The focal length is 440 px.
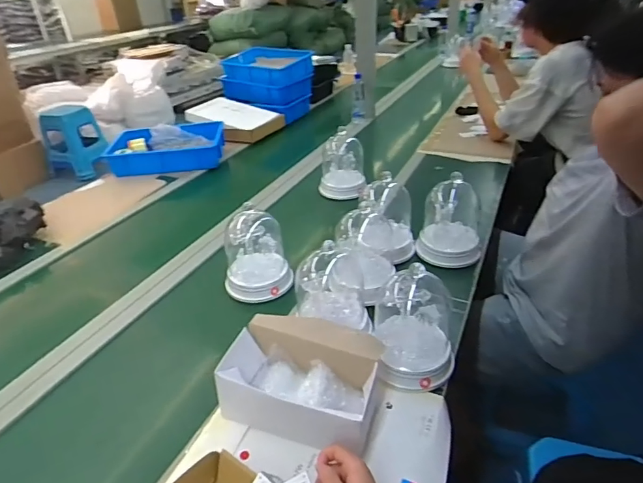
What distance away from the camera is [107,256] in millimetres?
1705

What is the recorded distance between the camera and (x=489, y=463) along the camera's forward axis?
1.089 m

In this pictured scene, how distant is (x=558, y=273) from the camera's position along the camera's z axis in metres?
1.069

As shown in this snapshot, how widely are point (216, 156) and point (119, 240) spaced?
49.4 cm

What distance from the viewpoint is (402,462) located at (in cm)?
64.8

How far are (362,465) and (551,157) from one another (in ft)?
4.820

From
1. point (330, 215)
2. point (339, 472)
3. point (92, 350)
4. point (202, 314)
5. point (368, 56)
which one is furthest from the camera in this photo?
point (368, 56)

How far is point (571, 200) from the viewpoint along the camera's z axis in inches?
36.22

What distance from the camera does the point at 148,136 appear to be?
1.752m

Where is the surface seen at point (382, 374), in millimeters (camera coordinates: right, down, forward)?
(104, 226, 742)

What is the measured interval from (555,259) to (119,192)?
4.670ft

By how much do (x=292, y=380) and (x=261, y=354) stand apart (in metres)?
0.069

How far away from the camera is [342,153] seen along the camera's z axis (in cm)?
139.6

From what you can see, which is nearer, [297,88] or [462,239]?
[462,239]

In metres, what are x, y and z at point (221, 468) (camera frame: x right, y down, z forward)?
(-0.137, 0.311, 0.597)

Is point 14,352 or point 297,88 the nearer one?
point 14,352

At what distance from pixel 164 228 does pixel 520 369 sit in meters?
1.380

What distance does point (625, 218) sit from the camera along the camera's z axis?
0.751 metres

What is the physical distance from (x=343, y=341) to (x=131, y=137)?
1398mm

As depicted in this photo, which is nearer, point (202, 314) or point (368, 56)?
point (202, 314)

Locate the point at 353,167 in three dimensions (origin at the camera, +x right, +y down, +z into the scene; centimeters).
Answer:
(10.3, -24.1, 141.8)

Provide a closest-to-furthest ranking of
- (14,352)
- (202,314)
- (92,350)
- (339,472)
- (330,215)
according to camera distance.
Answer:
(339,472)
(92,350)
(202,314)
(14,352)
(330,215)

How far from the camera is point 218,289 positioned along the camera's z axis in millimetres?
1005
